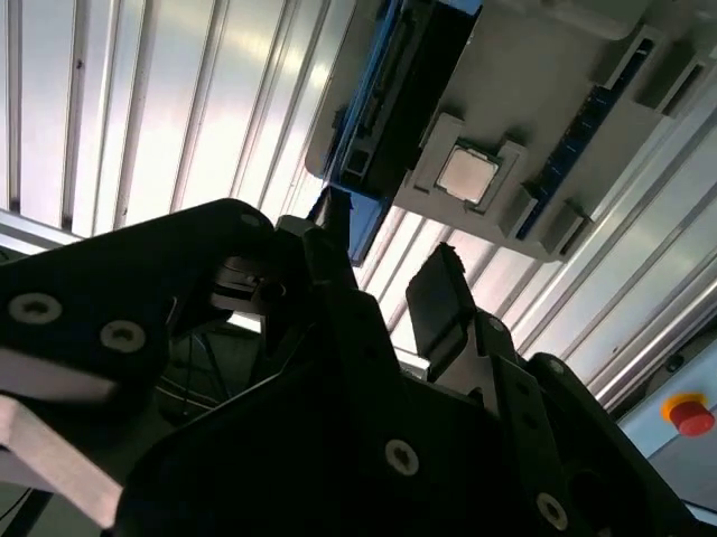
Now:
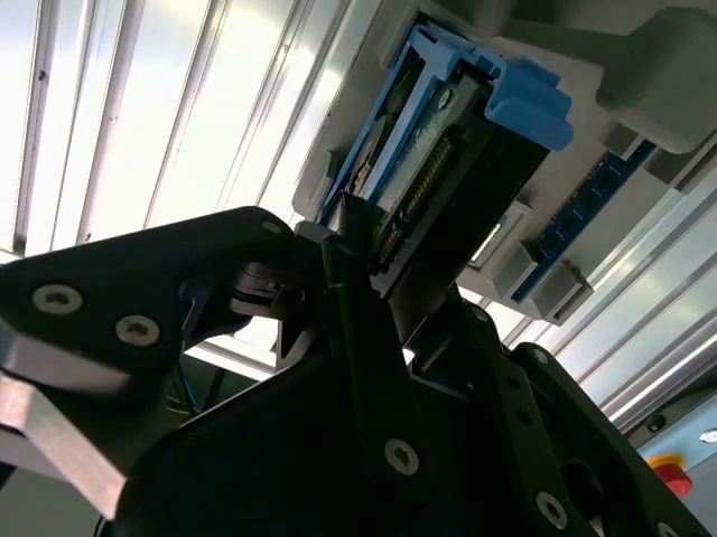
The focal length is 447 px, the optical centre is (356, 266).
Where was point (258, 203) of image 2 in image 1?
[274, 166]
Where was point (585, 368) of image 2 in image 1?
[600, 310]
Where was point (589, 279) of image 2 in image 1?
[593, 217]
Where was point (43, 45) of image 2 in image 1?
[79, 38]
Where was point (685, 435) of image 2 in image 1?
[704, 371]
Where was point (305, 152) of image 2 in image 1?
[312, 114]
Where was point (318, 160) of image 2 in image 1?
[325, 119]
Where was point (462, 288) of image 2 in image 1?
[470, 235]
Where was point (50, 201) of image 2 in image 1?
[91, 181]
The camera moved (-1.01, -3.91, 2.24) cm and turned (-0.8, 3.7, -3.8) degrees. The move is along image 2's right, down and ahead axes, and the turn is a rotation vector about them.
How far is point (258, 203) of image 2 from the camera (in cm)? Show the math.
Match in image 1: (274, 166)
Lens distortion: small
With the camera's turn undone = (274, 166) rotated by (0.8, -3.7, 3.8) degrees = (251, 152)
Disparity in y = 152 - 203 = -51 px
Pixels from centre = 152 - 266 = -114 px
Depth = (focal length * move down - pixels from centre * move ahead) / disparity = (447 * (-3.91) - (-114) * 2.24) / (-51) = (-1747.77 - (-255.36)) / (-51) = -1492.41 / (-51) = 29.3 cm
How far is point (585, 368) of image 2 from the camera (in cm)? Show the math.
Match in image 1: (600, 310)
Lens distortion: small
With the camera's turn undone = (600, 310) rotated by (0.8, -3.7, 3.8) degrees = (560, 317)
Disparity in y = 317 - 368 = -51 px
Pixels from centre = 317 - 266 = 51 px
Depth = (focal length * move down - pixels from centre * move ahead) / disparity = (447 * (-3.91) - 51 * 2.24) / (-51) = (-1747.77 - 114.24) / (-51) = -1862.01 / (-51) = 36.5 cm
